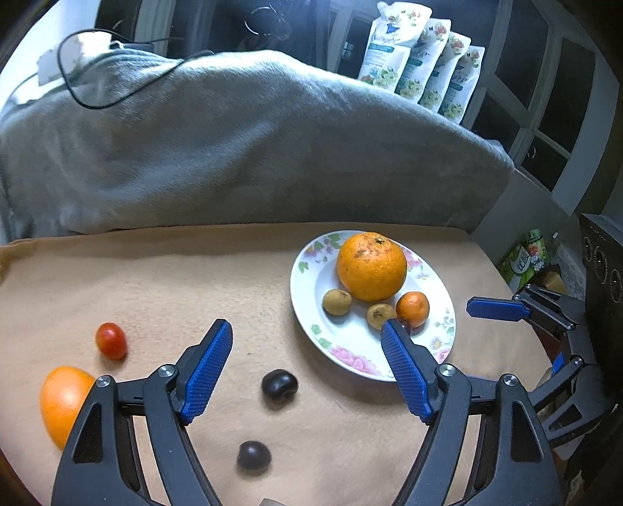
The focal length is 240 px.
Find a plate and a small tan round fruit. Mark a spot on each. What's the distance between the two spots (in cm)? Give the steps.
Plate: pixel (347, 339), depth ≈ 20.0 cm
Small tan round fruit: pixel (336, 301), depth ≈ 21.5 cm
Gap in the image plane ≈ 3.3 cm
Depth gap = 21.5 - 20.0 = 1.5 cm
Total distance = √(gap in the image plane² + depth gap²) = √(3.3² + 1.5²) = 3.6 cm
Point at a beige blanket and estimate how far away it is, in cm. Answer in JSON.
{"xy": [345, 445], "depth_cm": 14.1}
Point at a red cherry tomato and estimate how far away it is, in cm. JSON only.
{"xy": [111, 341], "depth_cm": 13.2}
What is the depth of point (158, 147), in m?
0.168
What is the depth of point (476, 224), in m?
0.399
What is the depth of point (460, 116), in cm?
37.8
